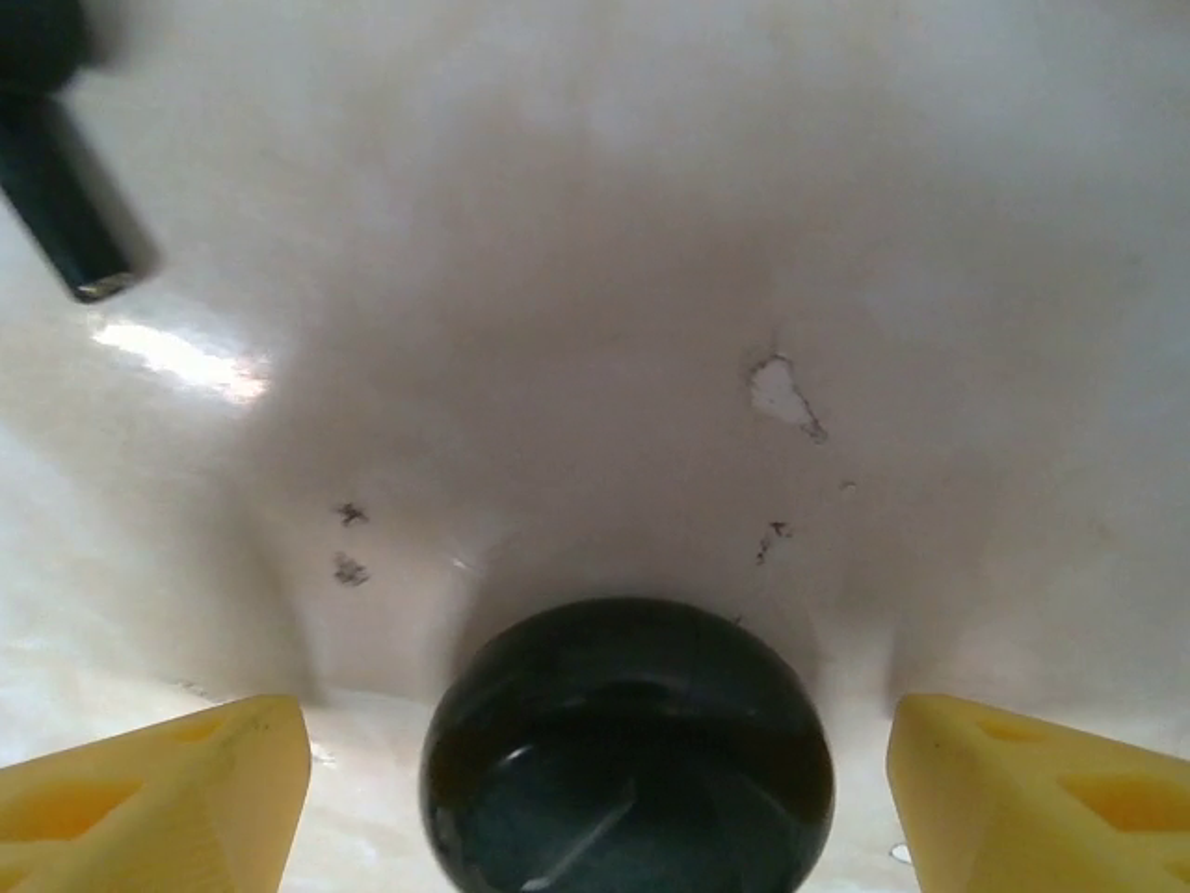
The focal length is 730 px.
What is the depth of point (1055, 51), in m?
0.065
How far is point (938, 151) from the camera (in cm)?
6.8
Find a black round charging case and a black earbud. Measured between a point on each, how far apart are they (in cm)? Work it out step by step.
Black round charging case: at (625, 746), depth ≈ 7.7 cm
Black earbud: at (71, 211), depth ≈ 7.0 cm
Difference across the image ≈ 7.6 cm
Depth difference = 7.7 − 7.0 = 0.7 cm
Total distance = √(difference across the image² + depth difference²) = √(7.6² + 0.7²) = 7.6 cm
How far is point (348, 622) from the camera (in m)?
0.093
